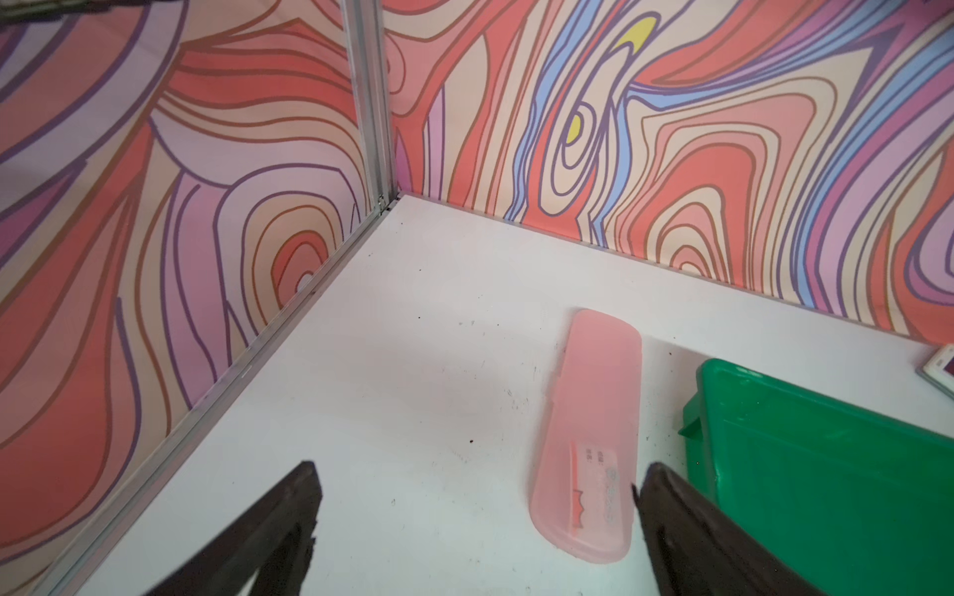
Q: How much does the oblong pink plastic pencil case seen at <595, 428> measure along its longest side?
A: 8 inches
B: 4 inches
C: 2 inches
D: 1 inch
A: A
Q: open gripper how much for the oblong pink plastic pencil case seen at <595, 428>?
A: 2 inches
B: 3 inches
A: B
Q: Estimate how far the shallow green plastic storage box seen at <704, 391> lies from the oblong pink plastic pencil case seen at <595, 428> in the physical scene.
A: 4 inches
